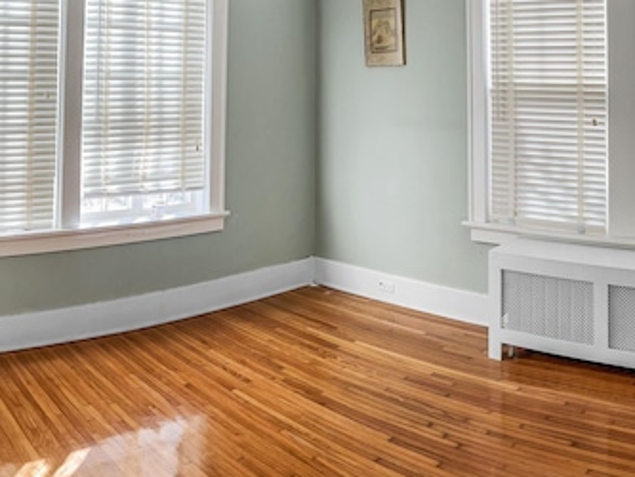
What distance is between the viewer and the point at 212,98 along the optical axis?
4.64 metres

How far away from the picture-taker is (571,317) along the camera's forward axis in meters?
3.89

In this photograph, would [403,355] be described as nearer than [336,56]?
Yes

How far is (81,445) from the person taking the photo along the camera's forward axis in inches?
115

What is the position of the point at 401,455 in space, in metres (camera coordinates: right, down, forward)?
(0.32, 0.84, 2.94)

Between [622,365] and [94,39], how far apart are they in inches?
131

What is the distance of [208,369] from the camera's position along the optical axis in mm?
3793

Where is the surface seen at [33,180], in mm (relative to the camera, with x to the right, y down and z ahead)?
(-1581, -322, 3936)

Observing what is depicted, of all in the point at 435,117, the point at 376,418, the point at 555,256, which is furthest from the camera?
the point at 435,117

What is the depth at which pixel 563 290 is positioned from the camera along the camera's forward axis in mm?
3897

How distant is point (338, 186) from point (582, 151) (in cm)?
175

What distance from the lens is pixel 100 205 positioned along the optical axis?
13.8 feet

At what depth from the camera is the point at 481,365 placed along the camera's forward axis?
13.1 ft

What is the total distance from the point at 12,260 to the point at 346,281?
2356mm

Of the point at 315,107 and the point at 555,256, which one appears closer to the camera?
the point at 555,256

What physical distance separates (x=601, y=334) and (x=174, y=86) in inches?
110

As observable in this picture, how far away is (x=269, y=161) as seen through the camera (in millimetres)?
5104

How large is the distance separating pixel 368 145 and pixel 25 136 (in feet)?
7.54

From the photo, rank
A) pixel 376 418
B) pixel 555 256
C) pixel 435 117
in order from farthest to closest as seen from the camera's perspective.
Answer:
pixel 435 117, pixel 555 256, pixel 376 418

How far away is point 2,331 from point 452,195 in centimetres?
280

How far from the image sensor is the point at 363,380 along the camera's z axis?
3.72 m

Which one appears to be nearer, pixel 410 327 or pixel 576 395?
pixel 576 395

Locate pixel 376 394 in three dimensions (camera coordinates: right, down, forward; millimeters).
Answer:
(276, 737, 3558)
